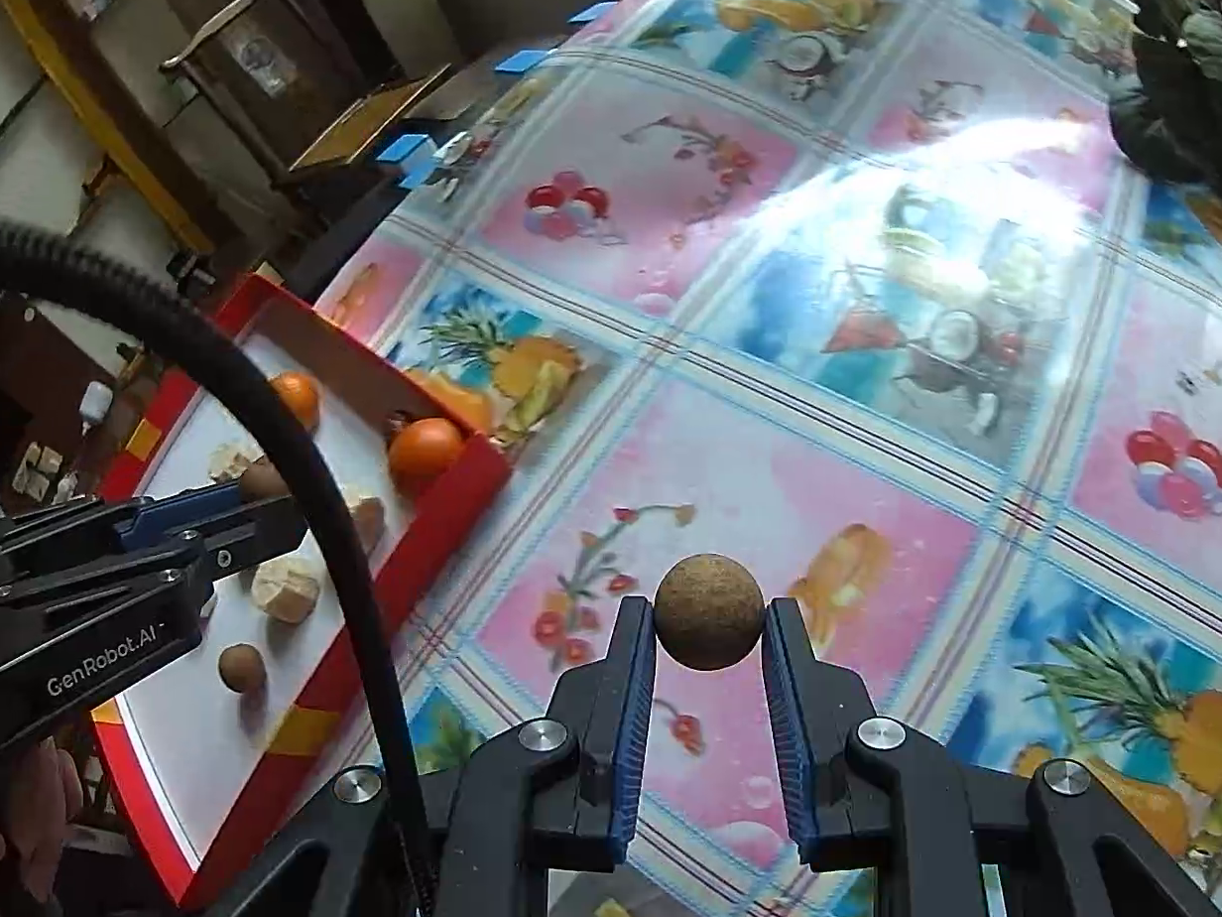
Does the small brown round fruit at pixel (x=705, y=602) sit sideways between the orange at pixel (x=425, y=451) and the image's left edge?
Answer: no
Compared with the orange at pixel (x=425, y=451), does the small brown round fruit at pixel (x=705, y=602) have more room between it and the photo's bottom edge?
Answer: no
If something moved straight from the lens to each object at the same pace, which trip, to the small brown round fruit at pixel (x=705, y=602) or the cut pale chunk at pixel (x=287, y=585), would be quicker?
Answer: the small brown round fruit
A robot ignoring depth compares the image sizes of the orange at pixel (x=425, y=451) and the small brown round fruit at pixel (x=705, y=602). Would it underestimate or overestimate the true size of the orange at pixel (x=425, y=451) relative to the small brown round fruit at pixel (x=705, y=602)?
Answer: underestimate
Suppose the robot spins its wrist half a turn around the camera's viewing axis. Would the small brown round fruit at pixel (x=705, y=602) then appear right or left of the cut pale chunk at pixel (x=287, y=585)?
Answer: left
